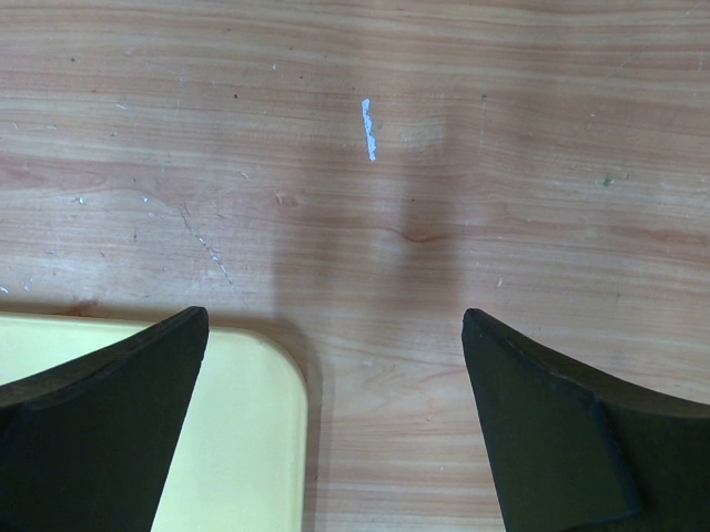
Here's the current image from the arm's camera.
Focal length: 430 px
depth reading for the spot at pixel (x=653, y=64): 7.1 inches
the spot at pixel (x=493, y=94) range from camera: 7.2 inches
depth of the spot at pixel (x=217, y=53): 7.1 inches
